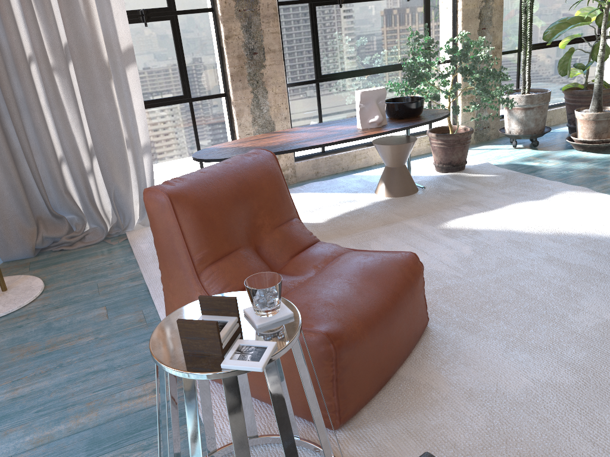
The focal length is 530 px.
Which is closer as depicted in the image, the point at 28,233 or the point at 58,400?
the point at 58,400

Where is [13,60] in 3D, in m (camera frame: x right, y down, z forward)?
(-1.82, -1.05, 3.29)

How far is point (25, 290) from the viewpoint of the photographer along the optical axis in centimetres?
298

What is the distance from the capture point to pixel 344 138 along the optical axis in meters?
3.49

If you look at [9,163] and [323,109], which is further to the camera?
[323,109]

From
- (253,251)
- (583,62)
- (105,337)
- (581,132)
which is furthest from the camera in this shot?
(583,62)

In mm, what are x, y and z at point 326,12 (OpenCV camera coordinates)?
(178, -1771, 4320)

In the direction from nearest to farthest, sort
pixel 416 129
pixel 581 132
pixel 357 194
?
pixel 357 194, pixel 581 132, pixel 416 129

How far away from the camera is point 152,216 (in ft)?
6.38

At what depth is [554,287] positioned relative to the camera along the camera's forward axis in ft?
8.06

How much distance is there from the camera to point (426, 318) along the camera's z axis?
2.20 meters

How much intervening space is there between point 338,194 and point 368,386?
2449 millimetres

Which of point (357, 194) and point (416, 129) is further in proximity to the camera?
point (416, 129)

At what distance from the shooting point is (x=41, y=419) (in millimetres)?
1949

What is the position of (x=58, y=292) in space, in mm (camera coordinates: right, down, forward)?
(-1383, 360, 2967)

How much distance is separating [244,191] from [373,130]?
1.74 meters

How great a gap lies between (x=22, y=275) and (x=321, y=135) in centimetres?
210

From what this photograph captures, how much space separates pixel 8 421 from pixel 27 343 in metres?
0.59

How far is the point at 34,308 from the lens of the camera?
281cm

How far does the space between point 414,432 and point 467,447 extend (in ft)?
0.54

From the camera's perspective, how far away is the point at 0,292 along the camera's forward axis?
118 inches

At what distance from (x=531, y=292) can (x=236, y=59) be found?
2749 millimetres

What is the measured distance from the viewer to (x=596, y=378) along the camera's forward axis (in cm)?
184
